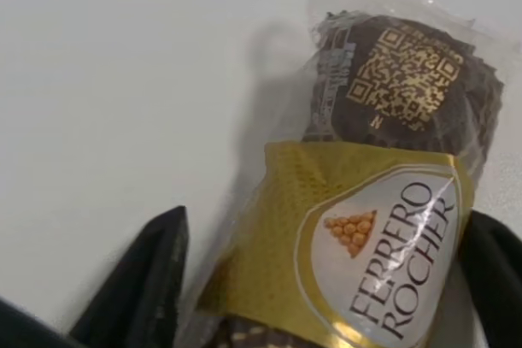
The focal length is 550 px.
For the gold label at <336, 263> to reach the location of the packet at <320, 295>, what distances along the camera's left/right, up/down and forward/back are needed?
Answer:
0.3 cm to the left, then 0.5 cm down, then 0.2 cm back
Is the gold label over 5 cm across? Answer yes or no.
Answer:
no
